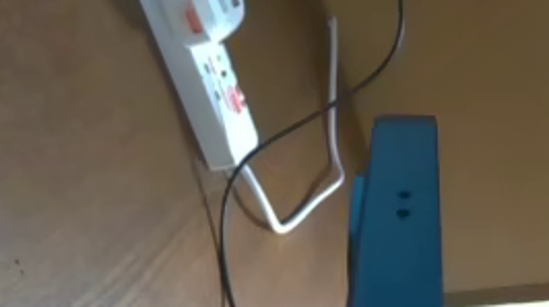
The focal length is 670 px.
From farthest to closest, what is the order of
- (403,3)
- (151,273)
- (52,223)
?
(403,3) → (151,273) → (52,223)

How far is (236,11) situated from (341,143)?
14.46 inches

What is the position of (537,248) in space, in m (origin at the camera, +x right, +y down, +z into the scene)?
(0.376, 0.135, 0.906)

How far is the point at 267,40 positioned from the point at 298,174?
0.14 metres

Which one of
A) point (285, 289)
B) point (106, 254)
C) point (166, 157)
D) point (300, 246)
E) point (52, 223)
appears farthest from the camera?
point (300, 246)

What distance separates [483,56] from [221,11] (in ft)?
1.47

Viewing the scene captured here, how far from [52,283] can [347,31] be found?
599 millimetres

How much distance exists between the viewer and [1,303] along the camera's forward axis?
36.0cm

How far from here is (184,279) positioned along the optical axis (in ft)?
1.64

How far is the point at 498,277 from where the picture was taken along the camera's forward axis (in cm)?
94.9

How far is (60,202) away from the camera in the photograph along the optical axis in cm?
41.3

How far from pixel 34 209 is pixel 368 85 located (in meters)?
0.60

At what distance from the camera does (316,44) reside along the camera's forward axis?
84.7 cm

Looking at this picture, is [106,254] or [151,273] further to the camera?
[151,273]

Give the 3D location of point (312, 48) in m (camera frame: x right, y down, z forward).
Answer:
(0.050, -0.128, 0.837)

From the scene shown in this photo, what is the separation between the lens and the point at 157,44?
1.757 feet

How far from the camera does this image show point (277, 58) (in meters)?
0.73

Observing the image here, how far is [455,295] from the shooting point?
3.221 ft

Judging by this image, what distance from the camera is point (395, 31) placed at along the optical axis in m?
0.88

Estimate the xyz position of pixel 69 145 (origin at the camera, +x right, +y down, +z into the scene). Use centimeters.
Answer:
(-11.8, -0.4, 42.9)

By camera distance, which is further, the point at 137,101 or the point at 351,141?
the point at 351,141

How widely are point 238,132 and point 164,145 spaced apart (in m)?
0.07
